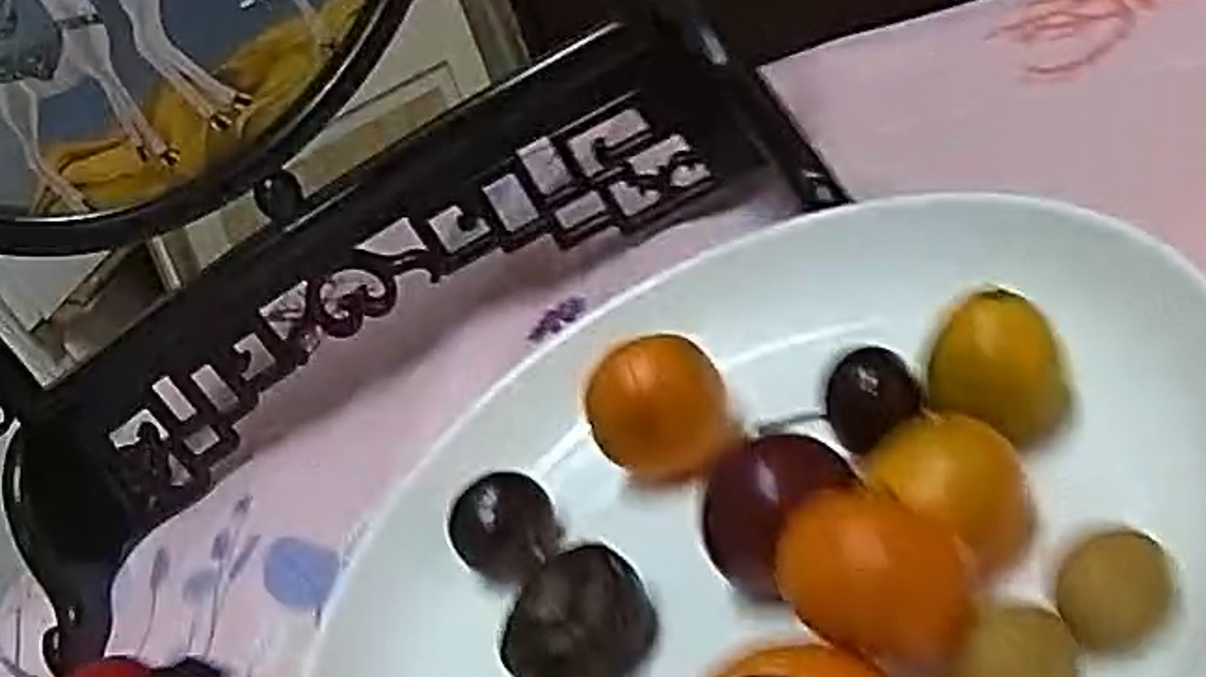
If the orange at (877, 579) were picked up and set down right beside the orange-yellow fruit at (659, 395), would it have moved mostly toward the camera or away from the camera? -> away from the camera
Numbering the items starting from the image's right edge, which gets number 1, the orange-yellow fruit at (659, 395) or the orange at (877, 579)? -> the orange
If a fog effect that thickens with distance were added to this image, which of the orange at (877, 579) or the orange-yellow fruit at (659, 395) would stay more clearly visible? -> the orange
From the camera, which is not to the right of the other, the orange-yellow fruit at (659, 395) or the orange at (877, 579)? -> the orange-yellow fruit
